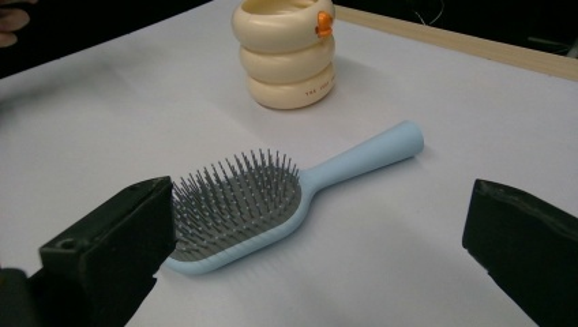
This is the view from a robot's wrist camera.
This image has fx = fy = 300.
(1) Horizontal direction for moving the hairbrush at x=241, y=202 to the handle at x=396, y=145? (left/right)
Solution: right
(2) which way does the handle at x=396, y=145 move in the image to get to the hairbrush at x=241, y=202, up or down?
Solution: down
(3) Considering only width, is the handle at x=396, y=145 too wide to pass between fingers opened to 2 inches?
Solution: nope
